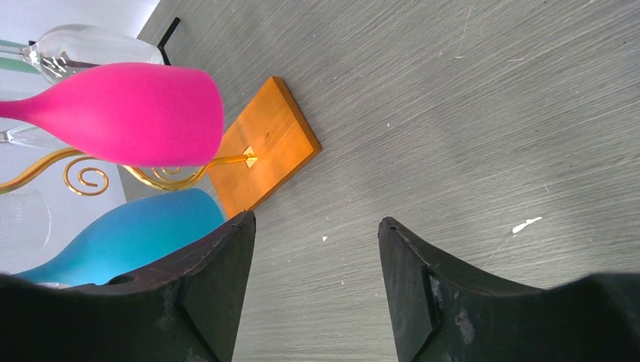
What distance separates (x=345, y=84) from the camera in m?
0.386

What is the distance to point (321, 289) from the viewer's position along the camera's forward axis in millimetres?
447

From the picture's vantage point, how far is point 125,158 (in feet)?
0.723

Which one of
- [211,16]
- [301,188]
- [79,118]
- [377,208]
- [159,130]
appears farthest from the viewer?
[211,16]

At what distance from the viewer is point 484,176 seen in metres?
0.305

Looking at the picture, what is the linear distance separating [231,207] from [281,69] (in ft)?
0.739

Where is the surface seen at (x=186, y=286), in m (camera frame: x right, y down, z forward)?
(-0.031, 0.024, 0.074)

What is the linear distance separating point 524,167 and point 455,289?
0.889ft

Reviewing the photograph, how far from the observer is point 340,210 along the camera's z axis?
41.1 centimetres

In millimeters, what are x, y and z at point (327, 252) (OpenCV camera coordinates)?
(7, 93, 433)

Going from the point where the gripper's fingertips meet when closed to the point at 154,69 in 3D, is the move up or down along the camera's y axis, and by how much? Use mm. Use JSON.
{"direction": "up", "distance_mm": 98}

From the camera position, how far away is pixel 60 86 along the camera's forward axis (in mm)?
201

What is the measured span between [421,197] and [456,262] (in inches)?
10.49

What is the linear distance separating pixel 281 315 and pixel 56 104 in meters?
0.412

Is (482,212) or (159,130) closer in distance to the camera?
(159,130)

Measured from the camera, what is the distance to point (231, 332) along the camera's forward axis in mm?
112

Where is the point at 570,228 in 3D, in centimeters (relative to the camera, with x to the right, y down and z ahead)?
(20.8, 3.9, 27.0)

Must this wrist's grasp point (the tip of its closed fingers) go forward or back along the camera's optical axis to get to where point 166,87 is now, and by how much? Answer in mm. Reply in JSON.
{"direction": "forward", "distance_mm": 78}

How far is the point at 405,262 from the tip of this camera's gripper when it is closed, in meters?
0.059

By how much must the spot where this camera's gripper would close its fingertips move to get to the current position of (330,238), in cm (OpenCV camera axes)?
(1.5, 5.7, 27.7)

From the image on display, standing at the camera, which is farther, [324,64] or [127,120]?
[324,64]

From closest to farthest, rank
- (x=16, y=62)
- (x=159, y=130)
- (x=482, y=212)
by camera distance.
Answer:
(x=159, y=130) → (x=482, y=212) → (x=16, y=62)

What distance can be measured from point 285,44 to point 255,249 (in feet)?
1.021

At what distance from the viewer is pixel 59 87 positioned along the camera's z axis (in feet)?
0.655

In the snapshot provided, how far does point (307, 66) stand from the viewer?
0.417 meters

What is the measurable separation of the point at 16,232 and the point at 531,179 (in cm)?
96.3
